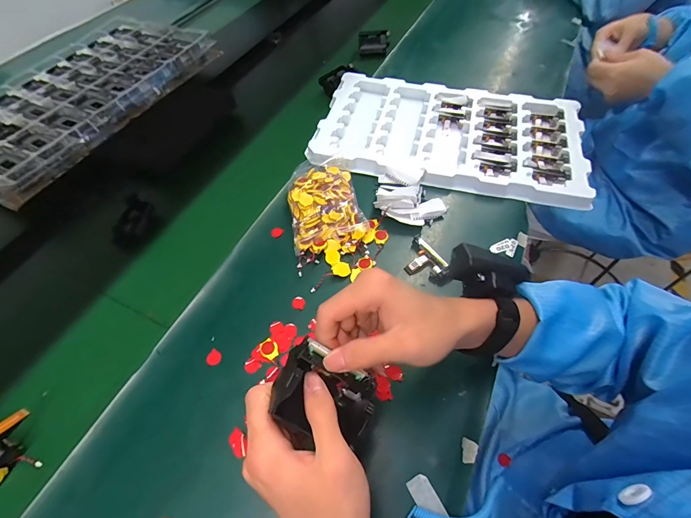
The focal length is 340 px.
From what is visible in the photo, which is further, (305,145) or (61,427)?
(305,145)

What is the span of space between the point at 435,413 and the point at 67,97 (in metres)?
0.830

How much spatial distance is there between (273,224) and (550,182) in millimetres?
422

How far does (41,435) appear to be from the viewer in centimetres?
35.8

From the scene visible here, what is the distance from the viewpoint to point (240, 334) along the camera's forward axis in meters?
0.402

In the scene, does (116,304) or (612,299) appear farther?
(116,304)

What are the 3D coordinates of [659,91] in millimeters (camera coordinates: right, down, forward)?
(501, -269, 538)

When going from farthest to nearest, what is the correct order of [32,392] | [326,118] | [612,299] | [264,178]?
[326,118], [264,178], [32,392], [612,299]

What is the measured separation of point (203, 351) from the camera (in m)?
0.391

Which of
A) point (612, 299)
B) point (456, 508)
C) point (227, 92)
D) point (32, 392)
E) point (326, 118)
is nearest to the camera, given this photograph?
point (456, 508)

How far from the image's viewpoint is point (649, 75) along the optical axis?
1.750ft

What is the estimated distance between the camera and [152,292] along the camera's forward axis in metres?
0.440

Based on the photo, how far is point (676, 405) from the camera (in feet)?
0.829

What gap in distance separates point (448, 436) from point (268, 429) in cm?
20.3

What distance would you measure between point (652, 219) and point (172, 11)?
1539mm

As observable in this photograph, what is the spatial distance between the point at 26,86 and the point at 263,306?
2.326ft

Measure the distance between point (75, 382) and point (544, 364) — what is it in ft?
1.659

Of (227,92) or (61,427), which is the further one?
(227,92)

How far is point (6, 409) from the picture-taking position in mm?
373

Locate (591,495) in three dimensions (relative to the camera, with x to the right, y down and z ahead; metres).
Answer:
(0.196, 0.189, 0.269)

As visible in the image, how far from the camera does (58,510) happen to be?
30.2cm

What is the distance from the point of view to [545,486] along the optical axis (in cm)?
41.2

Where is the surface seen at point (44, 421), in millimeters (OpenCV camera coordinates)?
(-328, 177, 366)
